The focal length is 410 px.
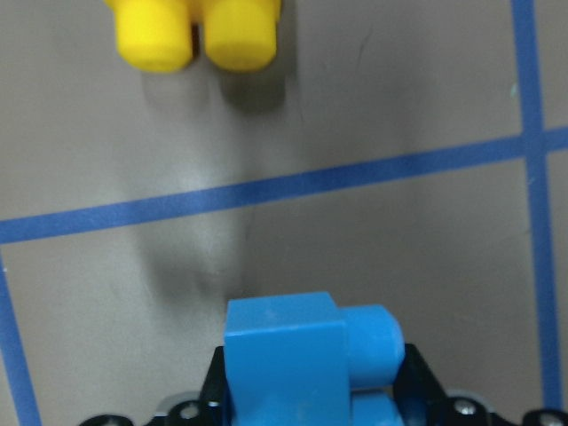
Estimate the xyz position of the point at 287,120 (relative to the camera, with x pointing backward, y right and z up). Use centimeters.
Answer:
(-17.4, 0.0, 4.0)

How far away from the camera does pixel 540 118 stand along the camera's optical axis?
0.18 metres

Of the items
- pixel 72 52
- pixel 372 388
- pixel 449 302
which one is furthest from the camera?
pixel 449 302

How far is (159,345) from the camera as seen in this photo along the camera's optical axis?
0.599 feet

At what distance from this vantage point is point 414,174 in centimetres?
18.0

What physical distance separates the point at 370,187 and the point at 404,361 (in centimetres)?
7.4

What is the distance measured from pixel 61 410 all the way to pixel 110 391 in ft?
0.08

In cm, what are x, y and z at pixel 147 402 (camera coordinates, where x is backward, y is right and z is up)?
(-18.5, -6.2, -8.5)

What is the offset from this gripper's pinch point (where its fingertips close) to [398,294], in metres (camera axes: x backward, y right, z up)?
(-0.025, 0.038, 0.022)

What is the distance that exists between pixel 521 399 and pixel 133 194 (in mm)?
202

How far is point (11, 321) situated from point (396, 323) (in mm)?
161

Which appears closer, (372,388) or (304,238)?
(372,388)

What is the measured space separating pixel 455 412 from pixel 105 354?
145 mm

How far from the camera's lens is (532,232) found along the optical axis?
7.30 inches

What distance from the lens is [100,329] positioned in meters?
0.18

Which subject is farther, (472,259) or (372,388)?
(472,259)

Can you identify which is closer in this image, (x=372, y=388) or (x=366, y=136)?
(x=372, y=388)

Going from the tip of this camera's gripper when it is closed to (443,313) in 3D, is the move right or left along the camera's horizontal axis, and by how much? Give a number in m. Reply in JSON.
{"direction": "right", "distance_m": 0.059}

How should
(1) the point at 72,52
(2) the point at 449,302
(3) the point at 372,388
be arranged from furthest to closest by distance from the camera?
(2) the point at 449,302 → (1) the point at 72,52 → (3) the point at 372,388

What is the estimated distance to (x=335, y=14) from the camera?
0.17 m

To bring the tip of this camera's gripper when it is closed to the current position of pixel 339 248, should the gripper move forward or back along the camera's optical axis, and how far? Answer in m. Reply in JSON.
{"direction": "forward", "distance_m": 0.022}

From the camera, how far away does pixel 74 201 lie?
17.4cm

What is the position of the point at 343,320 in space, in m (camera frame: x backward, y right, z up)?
(-0.127, 0.018, -0.033)

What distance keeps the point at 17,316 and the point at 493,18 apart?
0.790 ft

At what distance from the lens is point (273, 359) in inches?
4.93

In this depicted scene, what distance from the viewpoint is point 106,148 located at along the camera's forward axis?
0.563ft

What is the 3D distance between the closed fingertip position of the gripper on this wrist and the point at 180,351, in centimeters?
6.4
